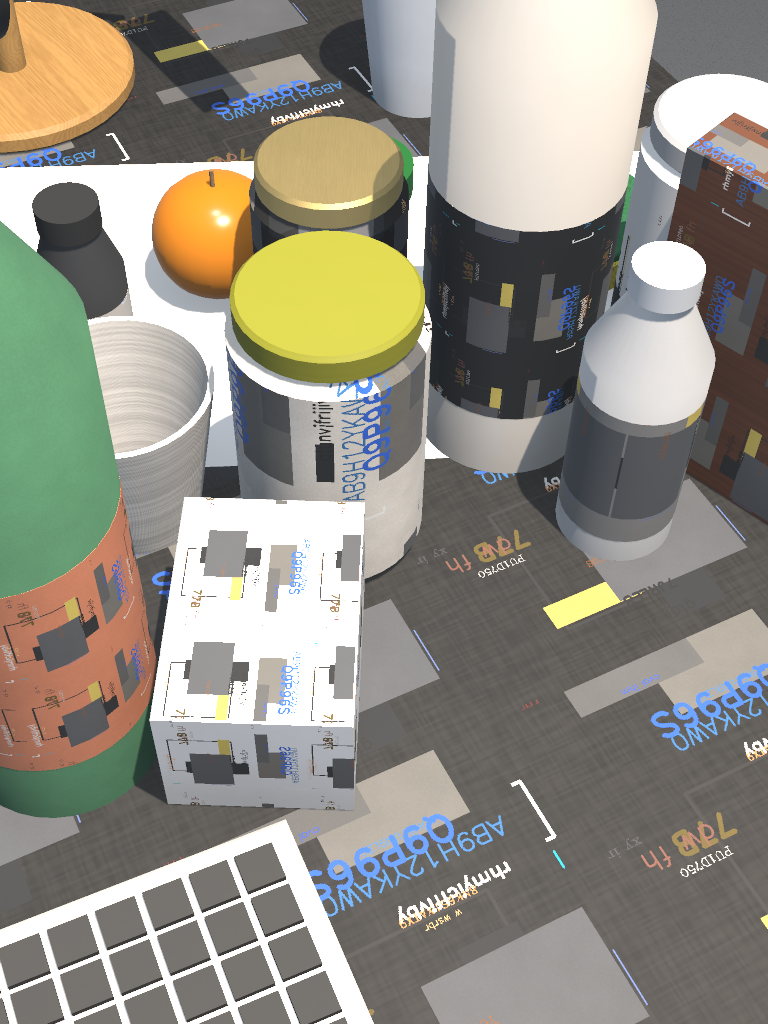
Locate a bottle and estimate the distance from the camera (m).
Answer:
(637,408), 0.594 m

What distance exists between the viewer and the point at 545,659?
2.094ft

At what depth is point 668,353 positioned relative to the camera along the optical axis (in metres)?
0.580

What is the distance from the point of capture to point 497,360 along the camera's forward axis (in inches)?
25.53

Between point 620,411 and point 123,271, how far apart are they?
0.805 feet

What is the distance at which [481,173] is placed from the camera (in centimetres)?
57.4

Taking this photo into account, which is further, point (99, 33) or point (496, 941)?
point (99, 33)

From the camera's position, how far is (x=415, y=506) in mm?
651

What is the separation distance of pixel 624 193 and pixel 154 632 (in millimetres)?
288

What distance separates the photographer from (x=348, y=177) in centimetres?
67.3

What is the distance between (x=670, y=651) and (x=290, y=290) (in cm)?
23.9

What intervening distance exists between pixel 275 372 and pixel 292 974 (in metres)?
0.232

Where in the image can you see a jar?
[333, 381]

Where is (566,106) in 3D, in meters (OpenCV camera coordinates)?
(0.070, -0.157, 0.542)

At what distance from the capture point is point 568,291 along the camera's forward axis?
2.033 feet

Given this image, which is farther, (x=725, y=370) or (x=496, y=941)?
(x=725, y=370)

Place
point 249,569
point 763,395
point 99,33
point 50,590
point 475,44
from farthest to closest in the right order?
point 99,33 > point 763,395 > point 249,569 > point 475,44 > point 50,590

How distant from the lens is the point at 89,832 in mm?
581

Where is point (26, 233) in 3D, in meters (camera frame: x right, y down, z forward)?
(-0.209, -0.163, 0.821)
